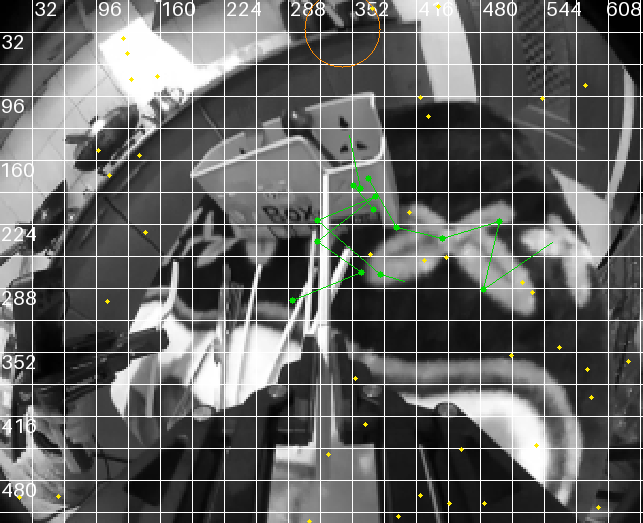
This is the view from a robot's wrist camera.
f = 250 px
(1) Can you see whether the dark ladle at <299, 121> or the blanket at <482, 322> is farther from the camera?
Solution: the dark ladle
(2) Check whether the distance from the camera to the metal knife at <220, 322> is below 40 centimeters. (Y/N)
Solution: Y
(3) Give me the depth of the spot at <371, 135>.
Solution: 19.6 centimeters
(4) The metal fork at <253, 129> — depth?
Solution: 21.2 centimeters
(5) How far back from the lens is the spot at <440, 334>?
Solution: 14.7 centimeters
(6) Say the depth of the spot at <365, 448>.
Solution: 12.6 centimeters
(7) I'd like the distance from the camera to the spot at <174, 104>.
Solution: 70.8 centimeters
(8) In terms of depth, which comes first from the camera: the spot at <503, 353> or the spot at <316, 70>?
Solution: the spot at <503, 353>
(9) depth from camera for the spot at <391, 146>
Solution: 29.1 centimeters
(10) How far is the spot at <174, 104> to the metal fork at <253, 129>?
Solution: 95.2 centimeters
